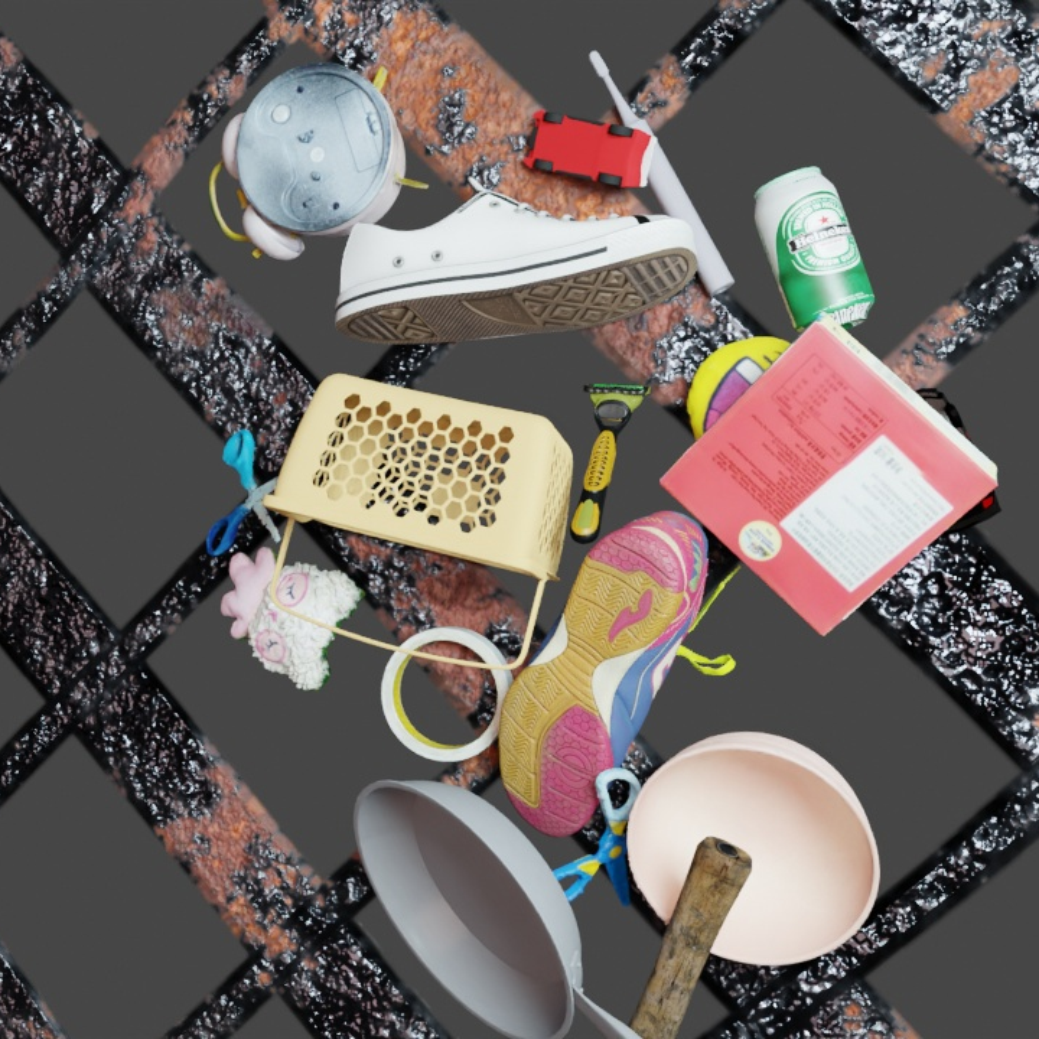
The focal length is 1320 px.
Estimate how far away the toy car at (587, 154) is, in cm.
89.5
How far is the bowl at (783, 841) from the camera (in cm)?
83.9
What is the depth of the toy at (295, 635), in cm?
96.6
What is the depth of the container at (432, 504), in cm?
88.4
